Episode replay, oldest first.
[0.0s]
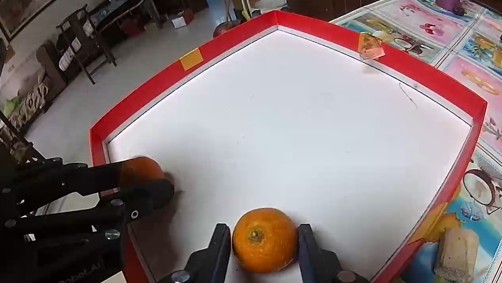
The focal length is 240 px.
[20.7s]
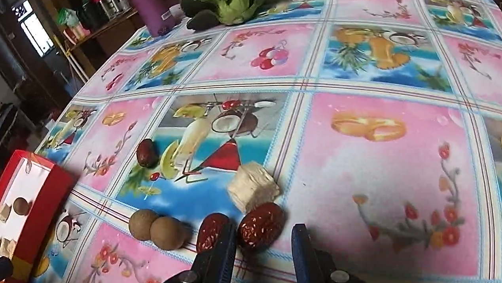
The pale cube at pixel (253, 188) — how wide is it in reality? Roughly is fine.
1 inch.
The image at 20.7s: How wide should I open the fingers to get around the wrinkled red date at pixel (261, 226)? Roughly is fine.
1 inch.
